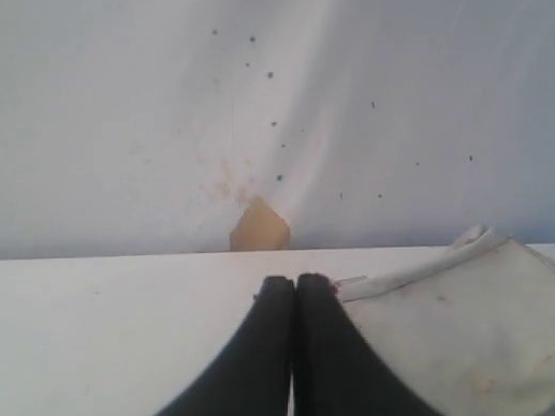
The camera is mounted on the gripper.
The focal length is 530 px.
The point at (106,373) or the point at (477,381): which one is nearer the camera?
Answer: the point at (477,381)
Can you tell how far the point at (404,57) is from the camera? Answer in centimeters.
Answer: 82.6 centimeters
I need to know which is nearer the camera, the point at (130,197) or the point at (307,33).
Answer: the point at (307,33)
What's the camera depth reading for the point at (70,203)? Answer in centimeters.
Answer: 96.3 centimeters
